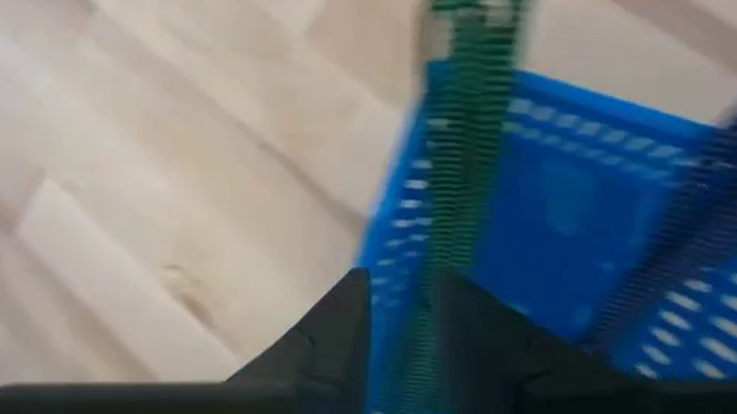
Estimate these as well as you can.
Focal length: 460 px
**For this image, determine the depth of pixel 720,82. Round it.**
17 centimetres.

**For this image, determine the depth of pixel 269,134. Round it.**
21 centimetres.

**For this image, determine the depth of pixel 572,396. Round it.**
5 centimetres.

